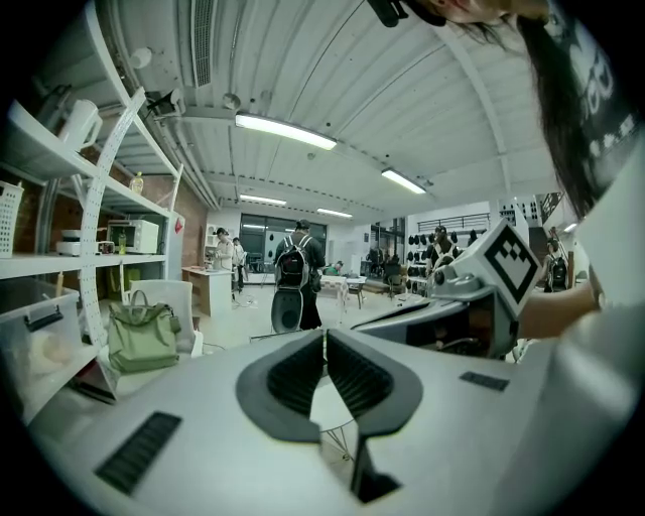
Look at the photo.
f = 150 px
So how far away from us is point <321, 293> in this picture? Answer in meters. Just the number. 2.02
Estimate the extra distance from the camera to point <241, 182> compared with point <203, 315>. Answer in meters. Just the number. 1.05
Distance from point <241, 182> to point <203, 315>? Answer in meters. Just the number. 2.87
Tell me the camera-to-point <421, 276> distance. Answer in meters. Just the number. 3.38
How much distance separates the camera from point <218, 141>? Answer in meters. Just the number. 1.81
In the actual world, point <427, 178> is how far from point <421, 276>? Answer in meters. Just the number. 2.28
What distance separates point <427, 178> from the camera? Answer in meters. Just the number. 2.57
